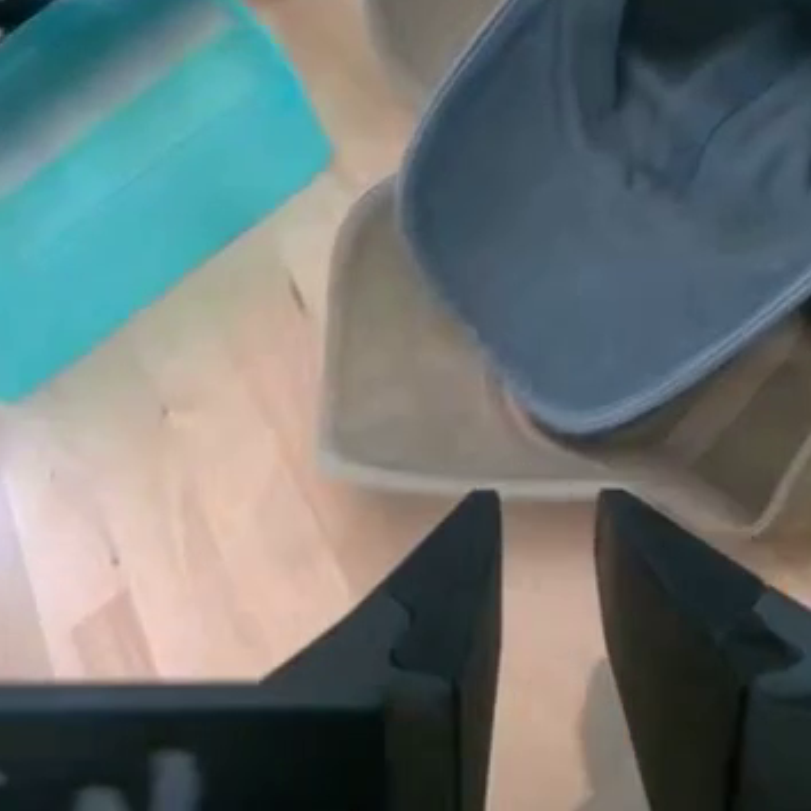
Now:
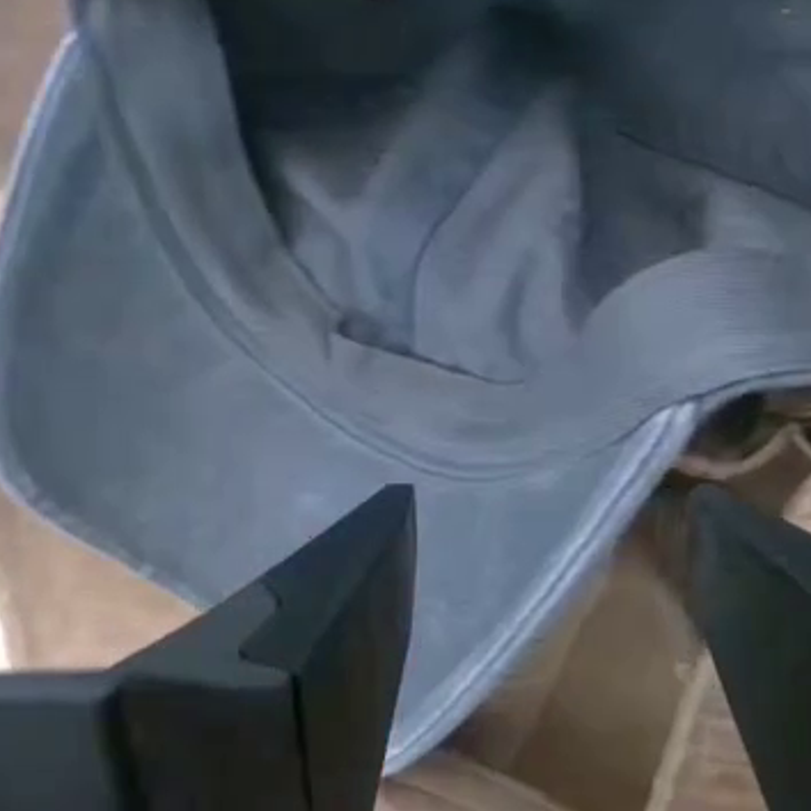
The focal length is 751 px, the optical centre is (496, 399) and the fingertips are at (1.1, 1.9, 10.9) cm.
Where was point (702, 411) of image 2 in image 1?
out of view
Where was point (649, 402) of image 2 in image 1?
out of view
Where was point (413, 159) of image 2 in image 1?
[720, 73]
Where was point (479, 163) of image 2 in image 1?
[766, 85]
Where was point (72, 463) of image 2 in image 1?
[443, 223]
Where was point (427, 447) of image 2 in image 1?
[690, 247]
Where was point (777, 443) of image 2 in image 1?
out of view
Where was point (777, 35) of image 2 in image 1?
out of view
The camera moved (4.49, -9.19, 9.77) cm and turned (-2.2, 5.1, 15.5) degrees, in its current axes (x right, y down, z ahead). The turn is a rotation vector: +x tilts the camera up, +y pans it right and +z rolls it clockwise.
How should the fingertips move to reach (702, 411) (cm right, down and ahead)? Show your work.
Match in image 1: out of view, so can't triangulate
Depth ≈ 13.3 cm
Right of the camera = (x − centre x) × depth / focal length = (702 − 496) × 13.3 / 751 = 3.6 cm
Down from the camera = (y − centre y) × depth / focal length = (411 − 399) × 13.3 / 751 = 0.2 cm
From the fingertips = (right, down, depth) − fingertips = (3.6, 0.2, 13.3) − (1.1, 1.9, 10.9) = (2.5, -1.7, 2.4) cm
Would closing now pinch that exact spot? no
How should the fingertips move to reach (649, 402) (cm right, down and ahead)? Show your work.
Match in image 1: out of view, so can't triangulate
Depth ≈ 13.8 cm
Right of the camera = (x − centre x) × depth / focal length = (649 − 496) × 13.8 / 751 = 2.8 cm
Down from the camera = (y − centre y) × depth / focal length = (402 − 399) × 13.8 / 751 = 0.1 cm
From the fingertips = (right, down, depth) − fingertips = (2.8, 0.1, 13.8) − (1.1, 1.9, 10.9) = (1.7, -1.8, 2.9) cm
Would closing now pinch that exact spot? no
